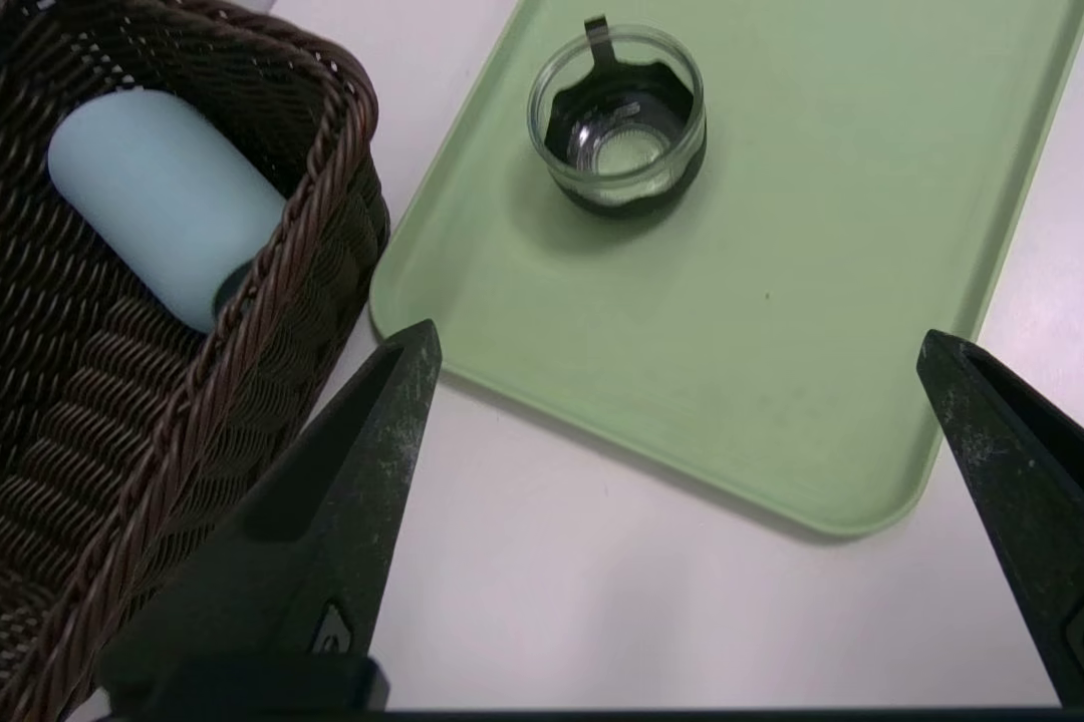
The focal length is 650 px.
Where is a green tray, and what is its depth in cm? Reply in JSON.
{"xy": [793, 301], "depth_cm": 29.2}
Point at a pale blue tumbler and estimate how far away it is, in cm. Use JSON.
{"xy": [161, 206], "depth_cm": 26.6}
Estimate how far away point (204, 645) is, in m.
0.06
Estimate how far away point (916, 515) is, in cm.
26.3
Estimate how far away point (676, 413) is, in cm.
28.8
